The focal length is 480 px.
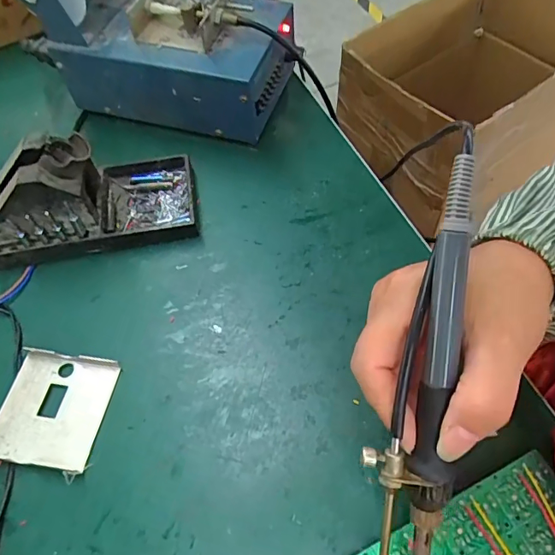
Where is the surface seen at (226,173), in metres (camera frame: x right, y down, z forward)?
(-0.044, -0.091, 0.418)

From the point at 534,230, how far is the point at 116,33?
0.38 metres

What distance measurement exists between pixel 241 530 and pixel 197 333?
0.411ft

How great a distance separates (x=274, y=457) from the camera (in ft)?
0.95

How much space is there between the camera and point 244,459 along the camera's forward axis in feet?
0.95

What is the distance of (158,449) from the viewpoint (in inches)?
11.70

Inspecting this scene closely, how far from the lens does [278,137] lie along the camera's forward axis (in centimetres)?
44.1

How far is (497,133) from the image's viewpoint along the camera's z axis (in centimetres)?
71.8

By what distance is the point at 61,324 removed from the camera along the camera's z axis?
0.34 m

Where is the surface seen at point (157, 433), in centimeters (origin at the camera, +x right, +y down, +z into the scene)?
(-7.3, 9.5, 30.3)

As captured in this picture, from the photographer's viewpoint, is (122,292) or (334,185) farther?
(334,185)

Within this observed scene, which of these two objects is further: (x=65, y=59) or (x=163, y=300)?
(x=65, y=59)

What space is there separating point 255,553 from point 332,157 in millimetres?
303

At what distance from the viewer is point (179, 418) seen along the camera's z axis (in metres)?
0.31

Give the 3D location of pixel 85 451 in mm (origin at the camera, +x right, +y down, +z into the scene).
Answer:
(-114, 103, 296)

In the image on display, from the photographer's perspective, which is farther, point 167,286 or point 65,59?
point 65,59

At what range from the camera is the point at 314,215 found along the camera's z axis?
383 mm

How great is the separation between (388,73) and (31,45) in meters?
0.85

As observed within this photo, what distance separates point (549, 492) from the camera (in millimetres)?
256

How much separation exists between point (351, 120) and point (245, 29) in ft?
1.87

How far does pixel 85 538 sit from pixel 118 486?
0.03m

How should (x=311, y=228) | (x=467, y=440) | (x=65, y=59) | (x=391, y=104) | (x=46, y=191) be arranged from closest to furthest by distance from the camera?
(x=467, y=440) → (x=46, y=191) → (x=311, y=228) → (x=65, y=59) → (x=391, y=104)

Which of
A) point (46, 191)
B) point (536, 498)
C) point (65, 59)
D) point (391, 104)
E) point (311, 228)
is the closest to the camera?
point (536, 498)
